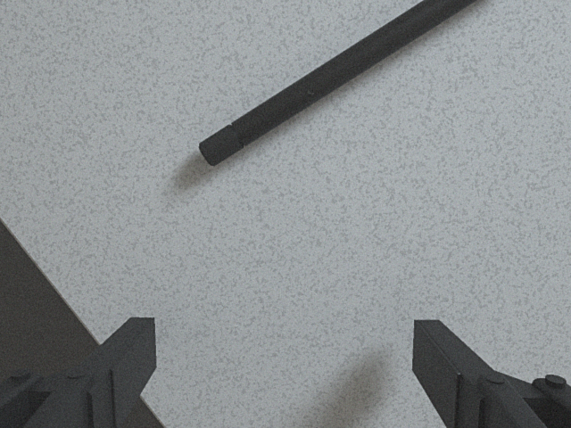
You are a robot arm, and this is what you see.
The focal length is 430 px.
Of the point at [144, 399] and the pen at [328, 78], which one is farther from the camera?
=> point at [144, 399]
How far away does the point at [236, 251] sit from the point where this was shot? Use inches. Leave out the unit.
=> 6.6
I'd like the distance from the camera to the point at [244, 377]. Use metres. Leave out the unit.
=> 0.173
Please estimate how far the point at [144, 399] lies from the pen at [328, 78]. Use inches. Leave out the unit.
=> 5.8
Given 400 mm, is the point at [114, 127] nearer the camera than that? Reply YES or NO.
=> YES
